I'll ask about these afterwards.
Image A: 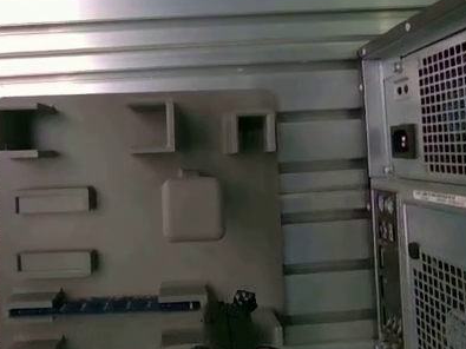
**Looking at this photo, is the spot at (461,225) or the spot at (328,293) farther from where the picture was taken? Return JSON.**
{"estimate": "spot at (328,293)"}

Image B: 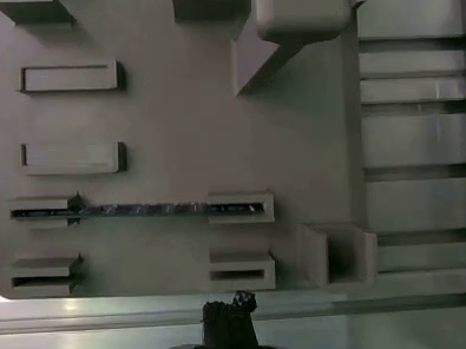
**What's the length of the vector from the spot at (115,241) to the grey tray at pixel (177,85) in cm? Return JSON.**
{"estimate_cm": 9.7}

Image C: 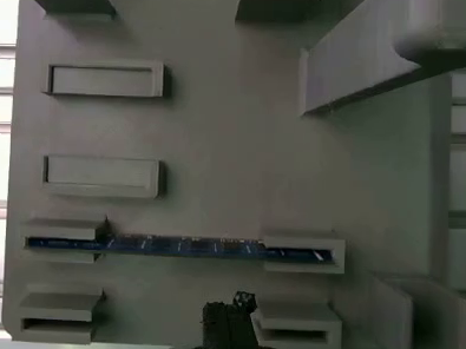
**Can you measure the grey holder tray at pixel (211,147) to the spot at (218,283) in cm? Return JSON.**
{"estimate_cm": 6.7}

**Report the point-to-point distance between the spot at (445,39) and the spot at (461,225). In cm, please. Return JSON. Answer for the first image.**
{"estimate_cm": 10.7}

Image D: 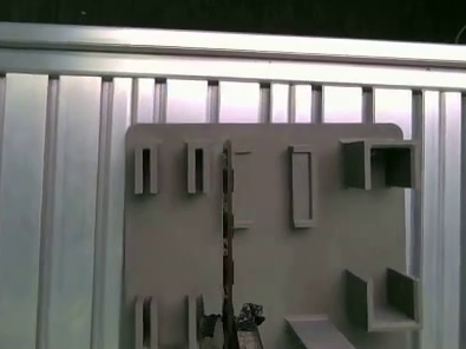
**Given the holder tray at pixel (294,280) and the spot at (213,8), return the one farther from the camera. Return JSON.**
{"estimate": "spot at (213,8)"}

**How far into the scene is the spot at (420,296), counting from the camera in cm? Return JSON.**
{"estimate_cm": 32.5}

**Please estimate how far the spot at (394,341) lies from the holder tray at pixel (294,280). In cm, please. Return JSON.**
{"estimate_cm": 8.9}

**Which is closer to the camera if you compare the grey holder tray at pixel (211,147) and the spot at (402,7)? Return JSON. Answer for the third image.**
{"estimate": "spot at (402,7)"}

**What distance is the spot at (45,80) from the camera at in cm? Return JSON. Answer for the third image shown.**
{"estimate_cm": 20.9}

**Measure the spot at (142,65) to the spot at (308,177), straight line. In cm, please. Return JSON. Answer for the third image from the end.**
{"estimate_cm": 11.7}

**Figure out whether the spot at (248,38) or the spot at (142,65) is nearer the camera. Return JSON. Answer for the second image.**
{"estimate": "spot at (248,38)"}

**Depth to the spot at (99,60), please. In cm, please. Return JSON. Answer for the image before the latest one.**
{"estimate_cm": 21.1}

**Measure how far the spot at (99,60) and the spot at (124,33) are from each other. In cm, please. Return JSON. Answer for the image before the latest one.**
{"estimate_cm": 2.1}

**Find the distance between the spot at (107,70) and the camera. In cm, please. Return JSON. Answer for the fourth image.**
{"estimate_cm": 33.6}

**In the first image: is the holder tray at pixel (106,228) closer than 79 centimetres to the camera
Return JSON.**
{"estimate": true}

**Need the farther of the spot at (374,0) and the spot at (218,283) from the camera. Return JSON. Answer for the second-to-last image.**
{"estimate": "spot at (218,283)"}

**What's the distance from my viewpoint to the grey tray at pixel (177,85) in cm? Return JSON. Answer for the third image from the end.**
{"estimate_cm": 26.9}

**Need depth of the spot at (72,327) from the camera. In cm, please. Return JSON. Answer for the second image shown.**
{"estimate_cm": 27.4}

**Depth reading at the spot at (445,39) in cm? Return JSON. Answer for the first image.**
{"estimate_cm": 27.5}

